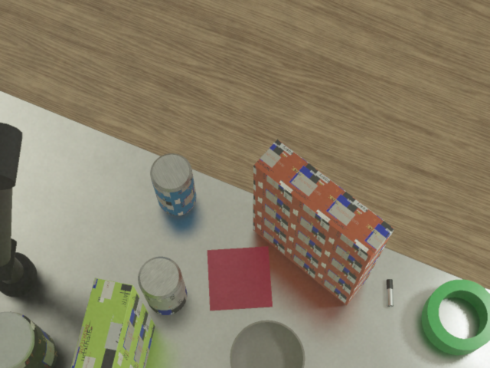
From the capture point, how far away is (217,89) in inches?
91.75

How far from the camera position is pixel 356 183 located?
222.6 centimetres

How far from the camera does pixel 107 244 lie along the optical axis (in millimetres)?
1373

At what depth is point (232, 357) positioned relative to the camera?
1.280m

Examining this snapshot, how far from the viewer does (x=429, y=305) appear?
4.216 ft

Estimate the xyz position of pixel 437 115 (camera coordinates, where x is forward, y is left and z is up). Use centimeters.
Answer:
(229.7, -53.9, 19.2)

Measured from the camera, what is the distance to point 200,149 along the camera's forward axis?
2.264m

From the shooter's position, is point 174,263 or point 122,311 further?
point 174,263

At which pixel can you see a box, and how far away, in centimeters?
(315, 222), 111.5 centimeters

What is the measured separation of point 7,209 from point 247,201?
50.4 cm

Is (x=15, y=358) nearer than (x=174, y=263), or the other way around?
(x=15, y=358)

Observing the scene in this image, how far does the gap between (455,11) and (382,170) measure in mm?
561

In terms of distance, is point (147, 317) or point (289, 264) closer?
point (147, 317)

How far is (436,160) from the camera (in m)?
2.249

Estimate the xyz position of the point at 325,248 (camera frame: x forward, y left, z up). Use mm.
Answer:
(1175, -116, -93)

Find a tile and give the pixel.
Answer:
(239, 278)

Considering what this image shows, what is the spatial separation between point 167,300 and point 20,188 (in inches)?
14.30

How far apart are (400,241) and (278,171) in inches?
44.64

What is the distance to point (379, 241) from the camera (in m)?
1.072
